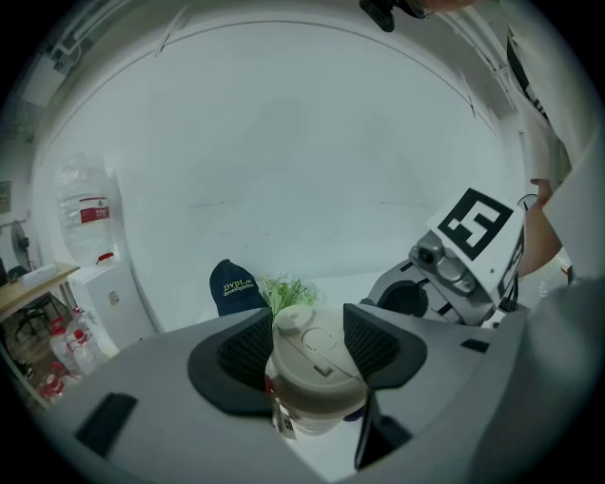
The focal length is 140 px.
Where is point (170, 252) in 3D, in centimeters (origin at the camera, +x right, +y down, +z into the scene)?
(-58.5, 4.9, 50.7)

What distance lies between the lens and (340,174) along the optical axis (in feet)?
1.70

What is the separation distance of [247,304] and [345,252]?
1.415 feet

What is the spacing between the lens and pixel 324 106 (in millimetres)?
443

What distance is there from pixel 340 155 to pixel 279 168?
0.24 metres

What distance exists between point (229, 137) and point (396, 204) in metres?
0.75

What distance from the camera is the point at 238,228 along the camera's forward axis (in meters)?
0.53

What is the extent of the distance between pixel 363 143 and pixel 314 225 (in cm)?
40.8

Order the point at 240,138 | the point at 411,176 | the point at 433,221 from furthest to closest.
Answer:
the point at 411,176 > the point at 240,138 > the point at 433,221

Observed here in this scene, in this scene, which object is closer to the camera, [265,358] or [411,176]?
[265,358]

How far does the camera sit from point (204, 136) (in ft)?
1.38

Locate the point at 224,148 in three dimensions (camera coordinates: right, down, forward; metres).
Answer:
(-0.295, -0.352, 0.447)

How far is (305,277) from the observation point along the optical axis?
60.5 cm

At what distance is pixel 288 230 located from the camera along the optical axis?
0.55 metres

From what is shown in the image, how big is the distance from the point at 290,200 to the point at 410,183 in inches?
22.39

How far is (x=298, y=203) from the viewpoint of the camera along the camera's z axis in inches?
20.88

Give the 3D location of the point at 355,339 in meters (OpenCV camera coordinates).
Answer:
(0.033, 0.062, 0.078)

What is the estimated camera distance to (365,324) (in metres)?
0.07

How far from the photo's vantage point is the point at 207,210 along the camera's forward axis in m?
0.50

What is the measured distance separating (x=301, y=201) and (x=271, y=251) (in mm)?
229

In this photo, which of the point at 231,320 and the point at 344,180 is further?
the point at 344,180

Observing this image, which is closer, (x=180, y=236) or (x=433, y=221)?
(x=433, y=221)

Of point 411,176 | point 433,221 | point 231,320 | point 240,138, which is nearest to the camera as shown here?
point 231,320
